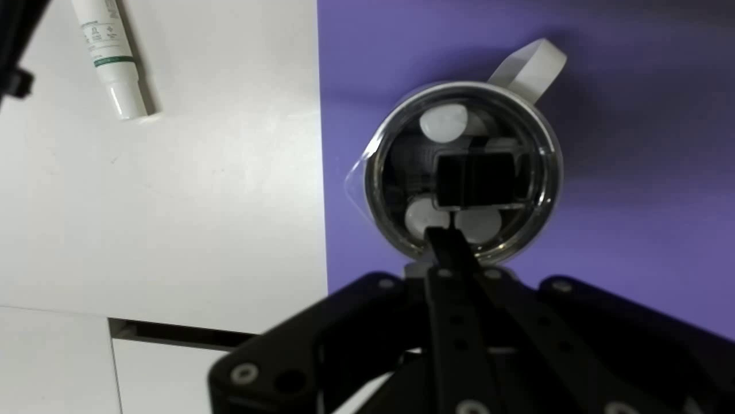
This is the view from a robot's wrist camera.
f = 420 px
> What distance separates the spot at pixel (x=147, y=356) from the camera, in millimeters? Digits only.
357
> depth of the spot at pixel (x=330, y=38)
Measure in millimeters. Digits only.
266
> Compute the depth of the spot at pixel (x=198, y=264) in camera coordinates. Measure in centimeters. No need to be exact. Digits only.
33
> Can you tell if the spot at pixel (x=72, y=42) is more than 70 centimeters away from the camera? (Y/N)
N
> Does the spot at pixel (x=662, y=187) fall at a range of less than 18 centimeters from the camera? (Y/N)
N
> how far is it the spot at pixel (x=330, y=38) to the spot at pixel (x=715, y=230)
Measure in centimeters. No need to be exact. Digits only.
29
